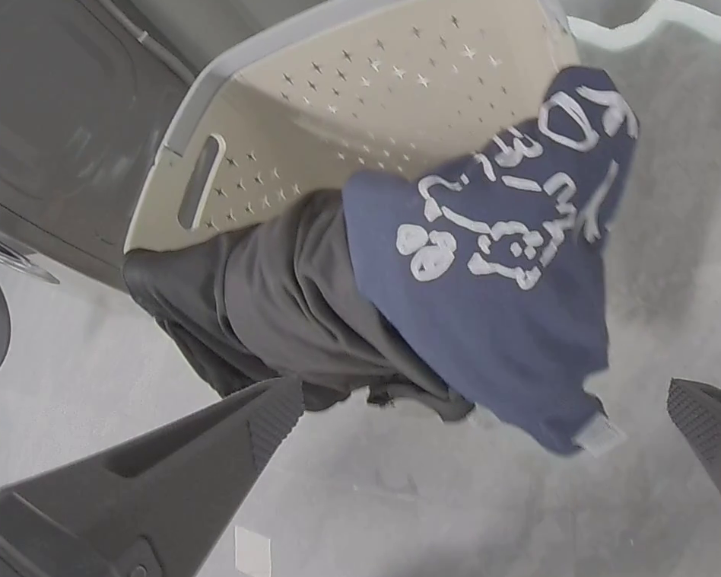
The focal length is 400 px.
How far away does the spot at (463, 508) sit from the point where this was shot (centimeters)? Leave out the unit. 47
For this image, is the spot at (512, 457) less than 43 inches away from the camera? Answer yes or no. Yes
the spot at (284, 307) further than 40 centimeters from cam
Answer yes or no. No
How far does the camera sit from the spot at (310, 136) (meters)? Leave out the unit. 0.49
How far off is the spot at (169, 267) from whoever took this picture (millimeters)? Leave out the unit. 299
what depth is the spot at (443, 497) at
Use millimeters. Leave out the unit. 484
